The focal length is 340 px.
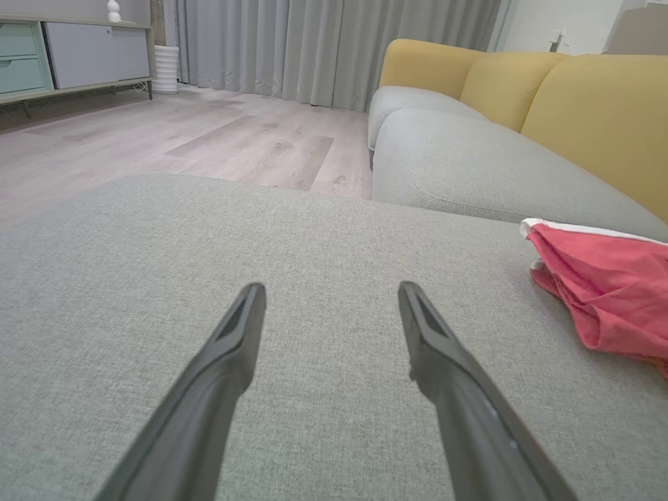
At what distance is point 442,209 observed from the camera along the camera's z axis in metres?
0.63

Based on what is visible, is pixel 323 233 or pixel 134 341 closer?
pixel 134 341

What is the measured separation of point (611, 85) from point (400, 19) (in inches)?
106.90

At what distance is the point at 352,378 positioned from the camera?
0.19 m

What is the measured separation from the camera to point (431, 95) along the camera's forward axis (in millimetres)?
2187

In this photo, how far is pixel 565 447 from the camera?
17.2 cm

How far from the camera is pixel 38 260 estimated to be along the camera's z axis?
0.835 feet

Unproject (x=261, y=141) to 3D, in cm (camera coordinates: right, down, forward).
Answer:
(-42.5, -64.1, 203.2)

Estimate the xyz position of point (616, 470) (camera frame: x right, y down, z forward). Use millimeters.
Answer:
(146, 113, 165)

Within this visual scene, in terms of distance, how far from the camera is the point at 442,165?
0.73m

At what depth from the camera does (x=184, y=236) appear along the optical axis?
30.0cm

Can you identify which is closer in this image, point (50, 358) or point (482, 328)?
point (50, 358)

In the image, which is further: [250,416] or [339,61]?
[339,61]

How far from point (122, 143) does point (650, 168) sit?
2.02 metres

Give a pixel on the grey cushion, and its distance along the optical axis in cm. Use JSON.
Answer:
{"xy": [92, 334], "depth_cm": 19.6}

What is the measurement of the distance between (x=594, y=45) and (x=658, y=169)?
1.25 m

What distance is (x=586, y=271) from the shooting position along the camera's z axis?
0.813 feet

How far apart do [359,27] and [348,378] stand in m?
3.72
